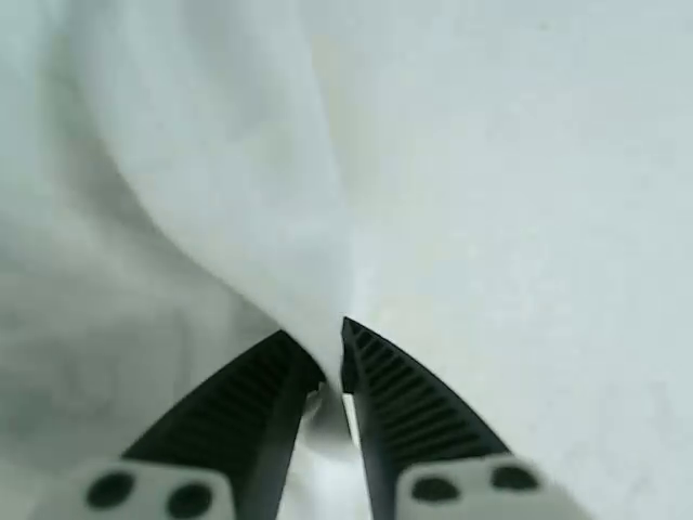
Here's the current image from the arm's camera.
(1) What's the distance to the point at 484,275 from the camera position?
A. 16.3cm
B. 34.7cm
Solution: A.
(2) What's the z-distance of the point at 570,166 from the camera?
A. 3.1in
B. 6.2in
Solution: B.
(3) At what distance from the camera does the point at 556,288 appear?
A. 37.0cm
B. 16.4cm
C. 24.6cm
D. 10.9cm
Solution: B.
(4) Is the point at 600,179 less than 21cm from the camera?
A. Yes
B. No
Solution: A.
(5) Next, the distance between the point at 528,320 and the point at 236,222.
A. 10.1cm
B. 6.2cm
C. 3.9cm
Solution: A.
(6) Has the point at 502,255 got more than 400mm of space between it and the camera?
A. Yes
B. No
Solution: B.
